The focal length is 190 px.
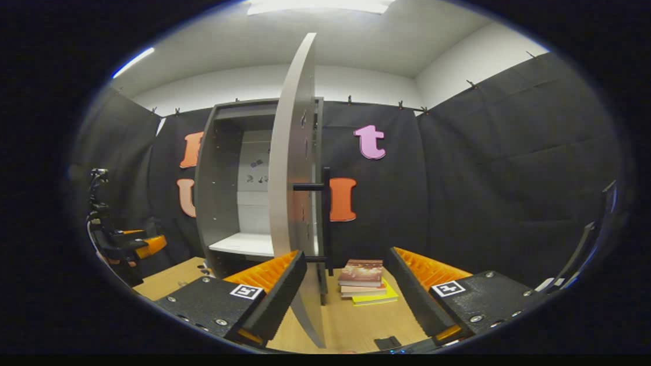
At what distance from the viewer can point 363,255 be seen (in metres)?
0.98

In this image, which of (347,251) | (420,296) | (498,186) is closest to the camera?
(420,296)

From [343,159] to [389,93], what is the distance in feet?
4.82

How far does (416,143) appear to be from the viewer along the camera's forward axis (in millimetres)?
1045

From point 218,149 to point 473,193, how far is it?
1209 mm

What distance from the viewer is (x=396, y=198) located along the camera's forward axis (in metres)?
1.01

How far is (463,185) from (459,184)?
0.099 ft

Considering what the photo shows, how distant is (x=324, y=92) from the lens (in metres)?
1.82

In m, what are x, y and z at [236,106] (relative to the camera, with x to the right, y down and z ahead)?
(-0.361, -0.339, 0.617)

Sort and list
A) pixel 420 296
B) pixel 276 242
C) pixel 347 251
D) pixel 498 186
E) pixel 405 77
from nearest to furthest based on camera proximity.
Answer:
pixel 420 296 → pixel 276 242 → pixel 498 186 → pixel 347 251 → pixel 405 77

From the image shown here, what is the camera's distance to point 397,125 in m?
1.06

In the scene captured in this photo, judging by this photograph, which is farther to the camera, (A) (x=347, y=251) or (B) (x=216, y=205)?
(A) (x=347, y=251)

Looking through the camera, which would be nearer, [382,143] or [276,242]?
[276,242]

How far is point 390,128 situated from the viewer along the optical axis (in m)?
1.06

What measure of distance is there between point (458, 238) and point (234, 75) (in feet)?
8.79

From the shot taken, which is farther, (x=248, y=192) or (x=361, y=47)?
(x=361, y=47)

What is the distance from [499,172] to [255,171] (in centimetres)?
119.3

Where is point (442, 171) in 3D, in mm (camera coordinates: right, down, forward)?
(689, -74, 945)

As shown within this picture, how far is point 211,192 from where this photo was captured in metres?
0.61

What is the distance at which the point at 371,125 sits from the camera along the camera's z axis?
1060 mm

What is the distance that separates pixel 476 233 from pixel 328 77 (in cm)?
218.3

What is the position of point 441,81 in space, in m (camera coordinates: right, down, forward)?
(1.217, -1.250, 1.428)

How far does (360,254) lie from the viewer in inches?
38.68
